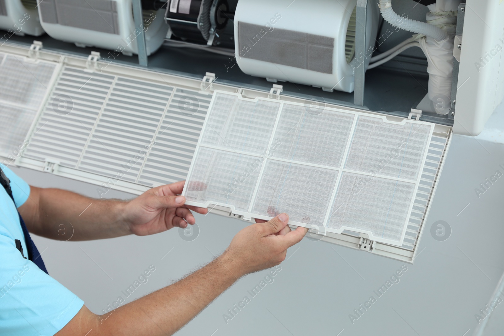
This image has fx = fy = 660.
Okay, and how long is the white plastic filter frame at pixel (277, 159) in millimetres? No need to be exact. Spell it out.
Three hundred eighty millimetres
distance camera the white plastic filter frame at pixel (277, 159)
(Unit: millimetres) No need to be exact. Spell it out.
One thousand one hundred twenty-six millimetres
